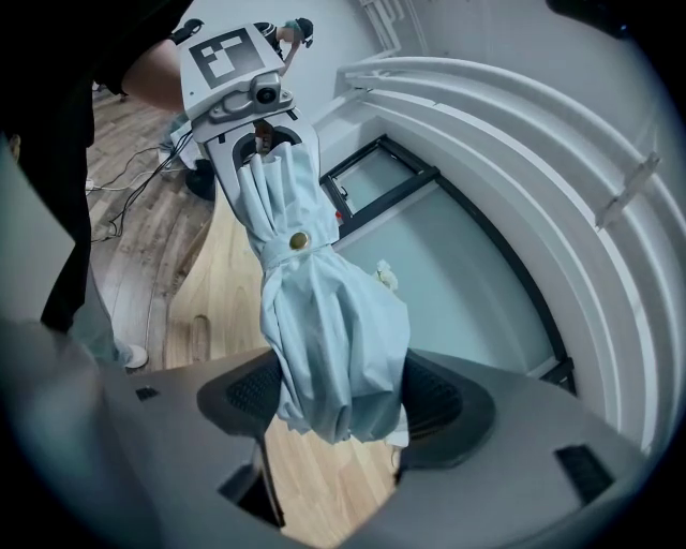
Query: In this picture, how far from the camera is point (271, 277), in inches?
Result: 4 in
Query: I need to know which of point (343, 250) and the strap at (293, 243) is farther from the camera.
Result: point (343, 250)
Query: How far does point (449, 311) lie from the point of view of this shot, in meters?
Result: 0.93 m
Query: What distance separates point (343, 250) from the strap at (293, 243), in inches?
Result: 56 in
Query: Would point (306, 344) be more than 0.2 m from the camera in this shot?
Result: no
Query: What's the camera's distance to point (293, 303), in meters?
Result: 0.09 m
